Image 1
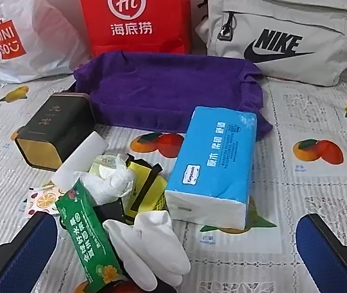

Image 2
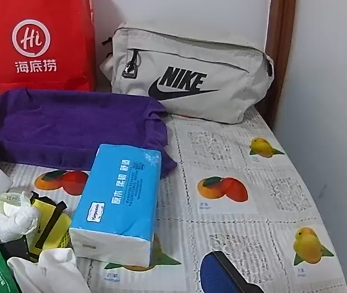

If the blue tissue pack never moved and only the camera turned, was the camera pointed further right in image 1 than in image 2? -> no
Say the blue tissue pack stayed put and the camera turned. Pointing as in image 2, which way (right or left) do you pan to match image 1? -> left
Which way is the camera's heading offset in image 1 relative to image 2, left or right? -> left
